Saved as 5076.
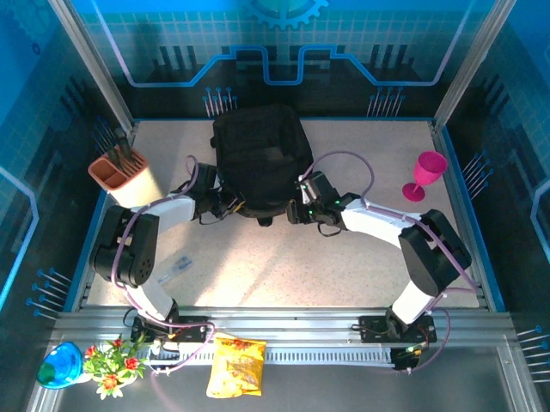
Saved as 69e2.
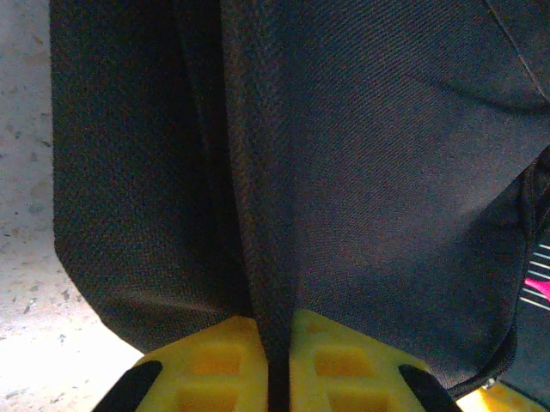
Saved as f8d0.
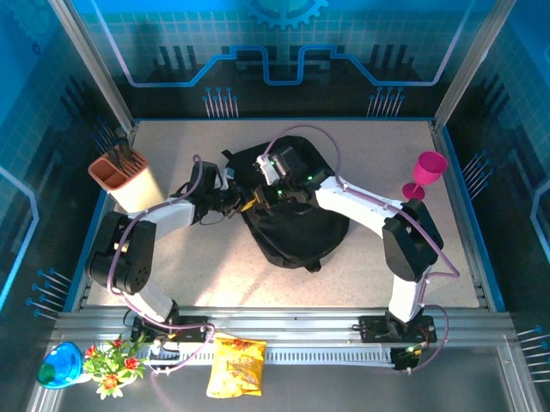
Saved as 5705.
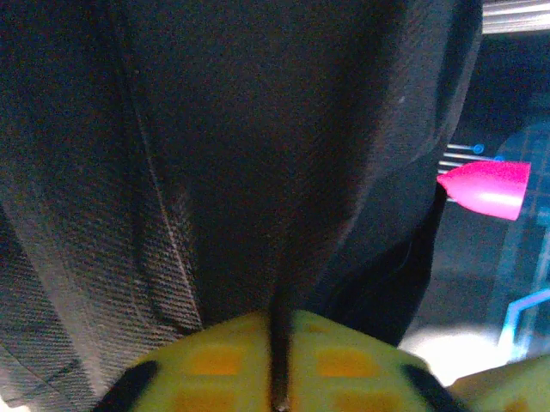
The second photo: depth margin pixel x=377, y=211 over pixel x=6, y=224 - 45mm.
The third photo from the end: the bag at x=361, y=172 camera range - 120mm.
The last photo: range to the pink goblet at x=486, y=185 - 475mm.
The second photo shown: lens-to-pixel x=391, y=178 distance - 128mm.
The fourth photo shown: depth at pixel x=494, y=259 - 653mm.
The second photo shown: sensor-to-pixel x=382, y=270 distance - 144mm.
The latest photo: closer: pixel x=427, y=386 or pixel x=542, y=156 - Pixel x=427, y=386.
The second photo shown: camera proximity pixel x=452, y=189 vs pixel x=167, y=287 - Pixel x=167, y=287.
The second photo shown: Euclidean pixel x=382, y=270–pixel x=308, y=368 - 92mm.
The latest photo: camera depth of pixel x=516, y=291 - 632mm.
